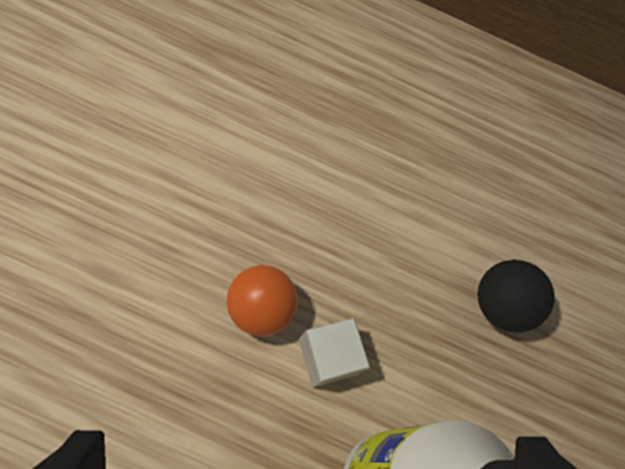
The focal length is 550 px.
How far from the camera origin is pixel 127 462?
1.194ft

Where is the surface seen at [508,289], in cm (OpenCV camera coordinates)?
(14.5, 4.0, 40.5)

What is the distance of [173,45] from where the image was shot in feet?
1.623

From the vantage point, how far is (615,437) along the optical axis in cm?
42.9

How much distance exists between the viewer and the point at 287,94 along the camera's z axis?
49.6 cm

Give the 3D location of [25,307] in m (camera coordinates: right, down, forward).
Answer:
(-0.204, 0.052, 0.389)

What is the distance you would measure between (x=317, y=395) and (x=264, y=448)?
0.172 ft

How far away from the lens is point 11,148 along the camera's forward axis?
16.98 inches

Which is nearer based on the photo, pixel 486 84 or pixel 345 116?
pixel 345 116

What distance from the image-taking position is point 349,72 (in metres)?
0.518

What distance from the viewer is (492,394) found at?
42.5 cm

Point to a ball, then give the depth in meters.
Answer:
(261, 300), 0.369 meters

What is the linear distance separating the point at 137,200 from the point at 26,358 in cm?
13.8

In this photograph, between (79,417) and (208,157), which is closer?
(79,417)

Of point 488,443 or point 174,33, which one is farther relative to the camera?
point 174,33

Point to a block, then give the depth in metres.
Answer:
(333, 352), 0.378 metres

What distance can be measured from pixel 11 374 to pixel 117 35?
298 millimetres

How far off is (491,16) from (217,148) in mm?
1431

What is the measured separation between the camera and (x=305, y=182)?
0.466 meters
